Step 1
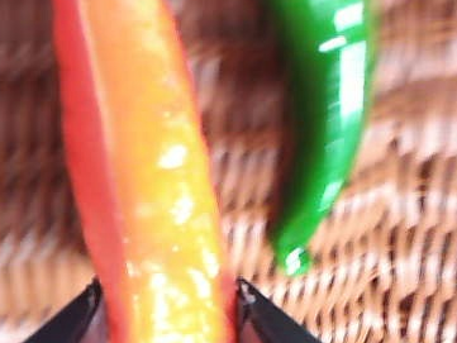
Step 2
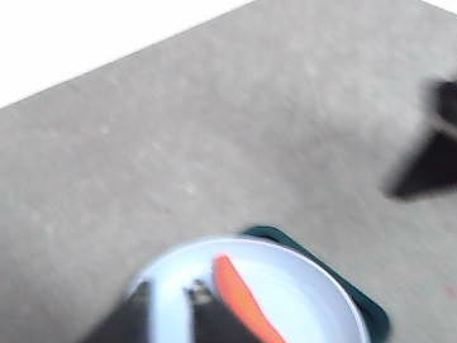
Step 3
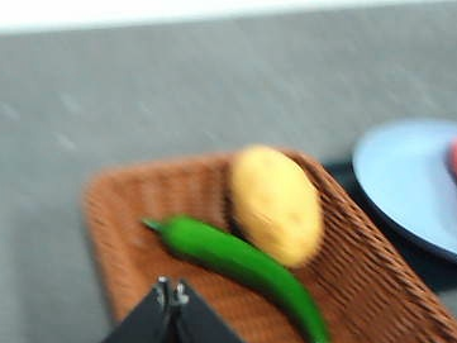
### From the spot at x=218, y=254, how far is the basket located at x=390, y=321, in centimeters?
~12.3 centimeters

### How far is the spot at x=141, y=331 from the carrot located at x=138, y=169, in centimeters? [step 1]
~3.0 centimeters

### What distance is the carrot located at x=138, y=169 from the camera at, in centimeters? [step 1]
~10.4 centimeters

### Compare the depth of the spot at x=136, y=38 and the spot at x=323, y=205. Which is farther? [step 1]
The spot at x=323, y=205

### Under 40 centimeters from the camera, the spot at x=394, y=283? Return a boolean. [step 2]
False

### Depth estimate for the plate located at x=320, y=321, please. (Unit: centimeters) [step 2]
~49.9 centimeters

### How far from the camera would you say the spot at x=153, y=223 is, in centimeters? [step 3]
~44.7 centimeters

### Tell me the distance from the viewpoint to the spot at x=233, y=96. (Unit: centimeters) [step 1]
~15.4 centimeters

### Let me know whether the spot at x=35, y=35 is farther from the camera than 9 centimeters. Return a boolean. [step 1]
True

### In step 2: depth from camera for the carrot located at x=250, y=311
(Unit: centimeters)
~48.0 centimeters

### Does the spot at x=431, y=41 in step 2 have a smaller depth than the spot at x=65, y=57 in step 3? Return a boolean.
False

